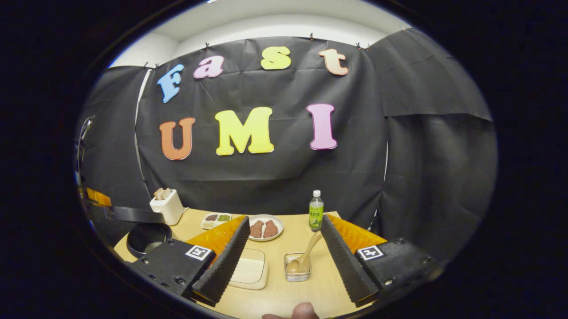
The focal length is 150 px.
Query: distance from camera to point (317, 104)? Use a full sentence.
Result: The depth of point (317, 104) is 773 mm.
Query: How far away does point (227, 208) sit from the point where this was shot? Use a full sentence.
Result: The image puts point (227, 208) at a depth of 834 mm.
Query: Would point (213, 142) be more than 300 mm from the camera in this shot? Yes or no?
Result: Yes
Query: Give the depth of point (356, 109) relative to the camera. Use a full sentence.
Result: The camera depth at point (356, 109) is 773 mm.
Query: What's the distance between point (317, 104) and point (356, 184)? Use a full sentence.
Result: In the real scene, point (317, 104) and point (356, 184) are separated by 625 mm, point to point.
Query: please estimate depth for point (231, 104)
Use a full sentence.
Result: Along the camera's viewing axis, point (231, 104) is 761 mm out.
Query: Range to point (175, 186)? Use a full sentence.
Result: The camera's distance to point (175, 186) comes out to 776 mm.
